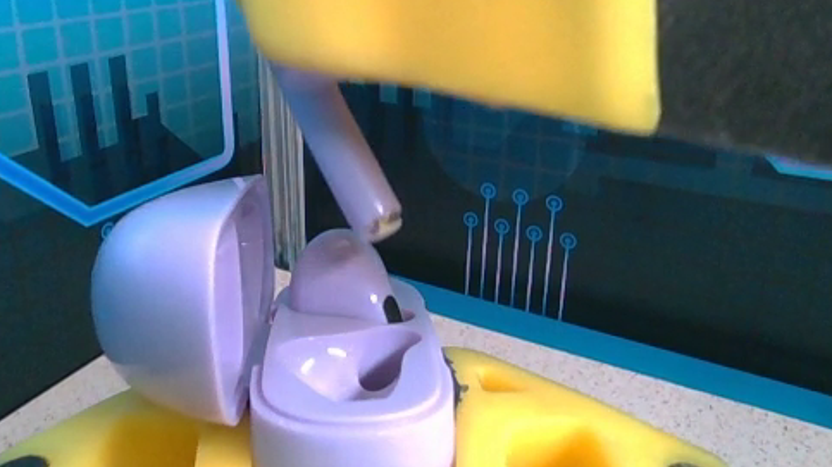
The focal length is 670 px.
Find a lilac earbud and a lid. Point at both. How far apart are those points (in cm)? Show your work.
Lilac earbud: at (340, 276), depth ~ 7.8 cm
Lid: at (183, 271), depth ~ 5.8 cm
Gap in the image plane ~ 1.4 cm
Depth gap = 7.8 - 5.8 = 2.0 cm
Straight-line distance = sqrt(gap in the image plane**2 + depth gap**2) = sqrt(1.4**2 + 2.0**2) = 2.4 cm
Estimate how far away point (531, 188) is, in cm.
71.8
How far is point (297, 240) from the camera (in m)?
0.89
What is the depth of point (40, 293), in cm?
61.1
